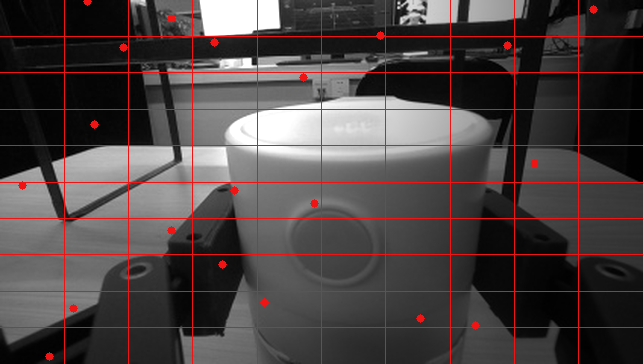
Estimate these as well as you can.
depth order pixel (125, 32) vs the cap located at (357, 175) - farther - Pixel (125, 32)
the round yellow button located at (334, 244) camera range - 6 cm
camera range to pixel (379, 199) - 6 cm
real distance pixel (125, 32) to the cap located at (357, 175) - 159 cm
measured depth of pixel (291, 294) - 7 cm
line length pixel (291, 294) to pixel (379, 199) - 3 cm
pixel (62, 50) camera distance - 30 cm
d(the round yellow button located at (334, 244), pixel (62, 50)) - 37 cm
